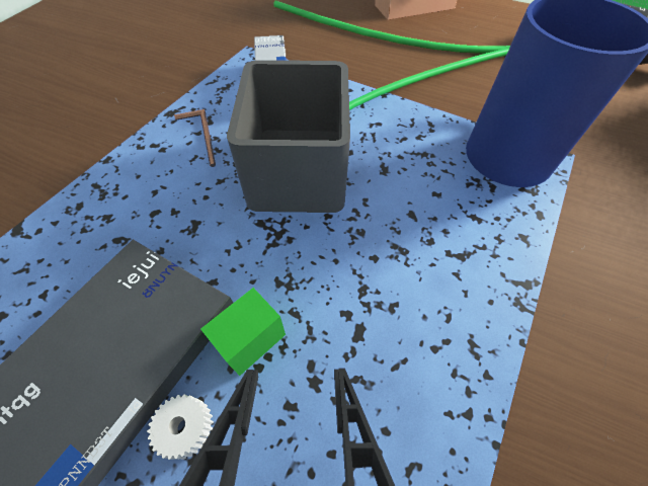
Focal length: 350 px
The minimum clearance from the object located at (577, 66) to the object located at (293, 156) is 4.1 inches.
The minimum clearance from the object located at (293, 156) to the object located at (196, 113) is 1.2 inches.
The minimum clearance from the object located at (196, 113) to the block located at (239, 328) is 5.2 inches.
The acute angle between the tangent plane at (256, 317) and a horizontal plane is 0°.
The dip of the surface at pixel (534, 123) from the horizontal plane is 90°.
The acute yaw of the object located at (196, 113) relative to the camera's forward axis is 18°.
